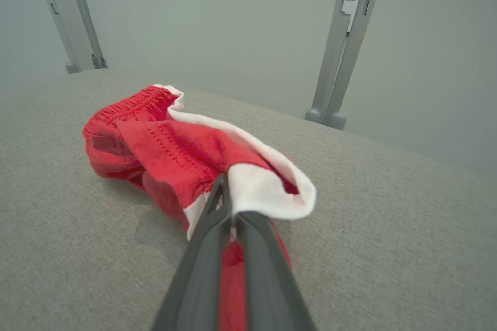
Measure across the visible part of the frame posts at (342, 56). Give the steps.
Real size ≈ 7.3 cm
Endpoints: (324, 51), (355, 60)
Size in the image = √((355 - 324)² + (60 - 51)²) = 32 px
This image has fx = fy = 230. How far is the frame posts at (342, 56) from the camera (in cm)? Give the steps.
Distance from the camera = focal length × real size / size in the image = 230 × 7.3 / 32 = 52.5 cm
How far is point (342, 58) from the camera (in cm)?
54.5
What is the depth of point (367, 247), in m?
0.179
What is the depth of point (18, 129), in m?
0.329
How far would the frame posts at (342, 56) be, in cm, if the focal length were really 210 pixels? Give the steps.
Distance from the camera = focal length × real size / size in the image = 210 × 7.3 / 32 = 47.9 cm
